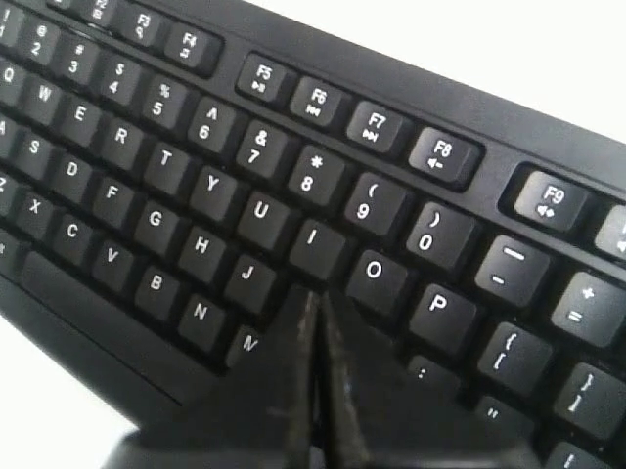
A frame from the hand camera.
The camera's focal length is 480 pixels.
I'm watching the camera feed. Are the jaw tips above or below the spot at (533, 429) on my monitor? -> Above
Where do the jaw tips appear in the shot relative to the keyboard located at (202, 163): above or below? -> Below
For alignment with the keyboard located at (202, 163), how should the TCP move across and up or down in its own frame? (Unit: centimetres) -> Left: 3.6 centimetres; up: 3.5 centimetres
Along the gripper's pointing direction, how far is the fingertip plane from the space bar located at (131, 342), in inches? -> 1.5 inches
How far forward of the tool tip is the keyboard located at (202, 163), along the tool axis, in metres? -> 0.050 metres
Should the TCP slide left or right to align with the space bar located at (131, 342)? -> Left
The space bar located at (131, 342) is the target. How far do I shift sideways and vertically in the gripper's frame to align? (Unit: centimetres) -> Left: 6.2 centimetres; down: 2.4 centimetres
